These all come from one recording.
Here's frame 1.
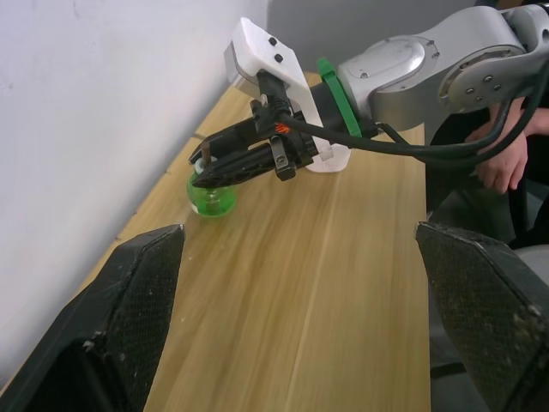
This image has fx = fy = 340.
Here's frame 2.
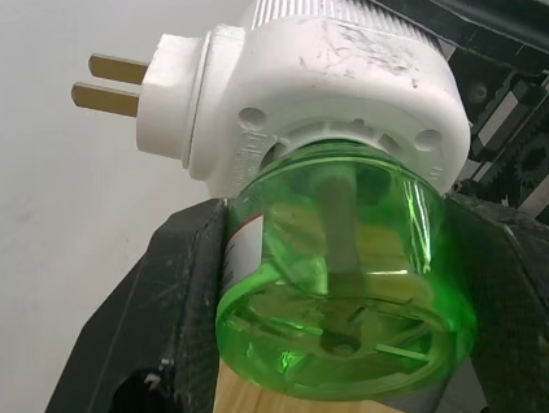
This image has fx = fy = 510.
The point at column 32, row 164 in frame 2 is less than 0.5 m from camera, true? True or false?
True.
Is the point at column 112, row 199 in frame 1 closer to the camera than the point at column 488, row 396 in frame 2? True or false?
False.
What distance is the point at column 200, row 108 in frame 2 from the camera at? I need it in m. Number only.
0.097
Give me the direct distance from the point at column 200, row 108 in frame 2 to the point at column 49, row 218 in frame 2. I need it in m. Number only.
0.203
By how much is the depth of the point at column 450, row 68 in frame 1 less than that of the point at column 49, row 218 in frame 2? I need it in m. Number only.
0.066
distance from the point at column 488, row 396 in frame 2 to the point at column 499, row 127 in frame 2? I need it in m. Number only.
0.074
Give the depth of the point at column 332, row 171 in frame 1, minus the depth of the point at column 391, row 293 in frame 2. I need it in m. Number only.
0.301
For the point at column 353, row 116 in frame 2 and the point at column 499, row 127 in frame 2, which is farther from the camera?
point at column 499, row 127 in frame 2
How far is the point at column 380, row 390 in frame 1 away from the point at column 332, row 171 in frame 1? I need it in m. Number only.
0.218
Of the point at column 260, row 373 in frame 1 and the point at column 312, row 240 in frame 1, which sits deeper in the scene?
point at column 312, row 240 in frame 1
